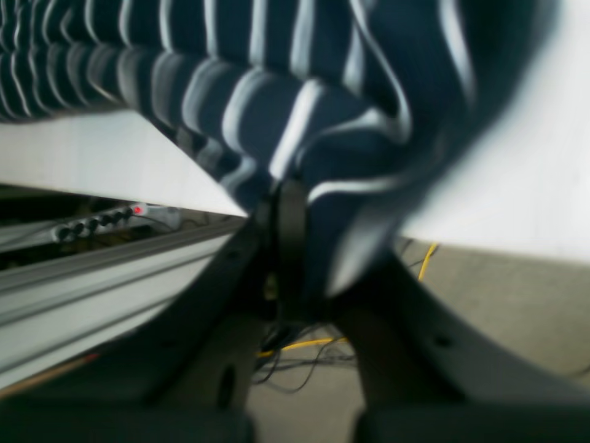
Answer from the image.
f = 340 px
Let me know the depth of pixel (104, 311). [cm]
I'd say 27.5 centimeters.

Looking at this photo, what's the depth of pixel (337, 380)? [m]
About 1.116 meters from the camera.

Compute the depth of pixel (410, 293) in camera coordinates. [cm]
Its depth is about 7.2 centimeters.

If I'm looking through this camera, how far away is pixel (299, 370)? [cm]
It's about 118.1 centimeters away.

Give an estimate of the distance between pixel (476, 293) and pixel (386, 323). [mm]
Approximately 963 millimeters.

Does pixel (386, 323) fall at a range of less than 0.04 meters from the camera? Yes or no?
No

